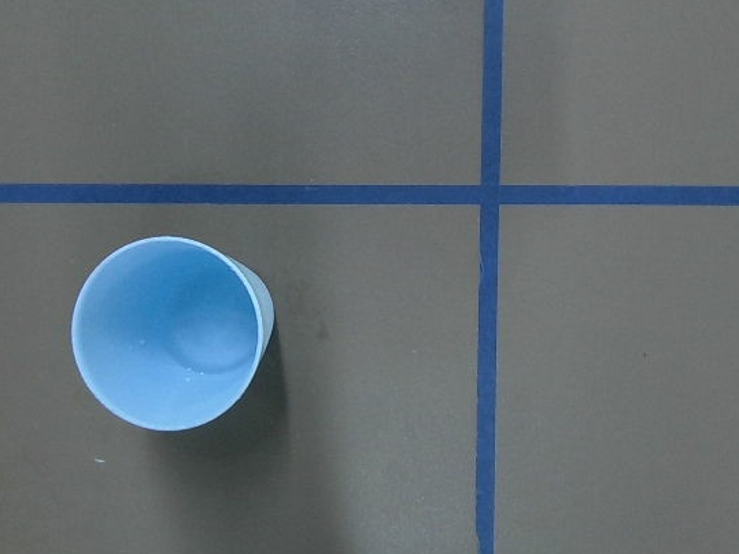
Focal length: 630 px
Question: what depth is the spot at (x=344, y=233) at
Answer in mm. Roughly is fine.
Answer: 331 mm

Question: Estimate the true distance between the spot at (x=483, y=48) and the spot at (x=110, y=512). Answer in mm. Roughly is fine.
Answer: 315 mm

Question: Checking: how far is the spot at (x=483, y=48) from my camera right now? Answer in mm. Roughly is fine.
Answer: 324 mm

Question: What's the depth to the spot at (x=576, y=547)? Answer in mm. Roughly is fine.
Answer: 339 mm

